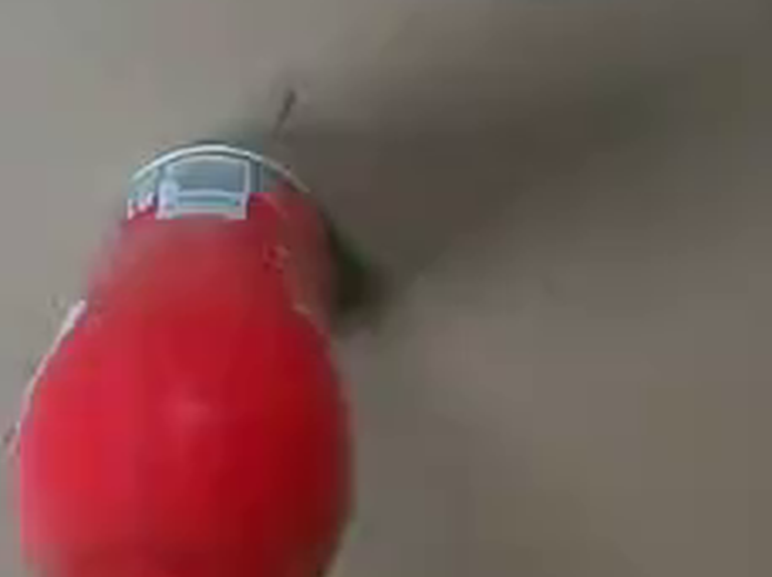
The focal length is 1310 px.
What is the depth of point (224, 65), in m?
0.29
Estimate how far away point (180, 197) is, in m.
0.26
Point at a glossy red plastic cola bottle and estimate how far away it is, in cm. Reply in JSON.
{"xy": [183, 447], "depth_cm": 16.4}
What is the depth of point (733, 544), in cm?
31.6
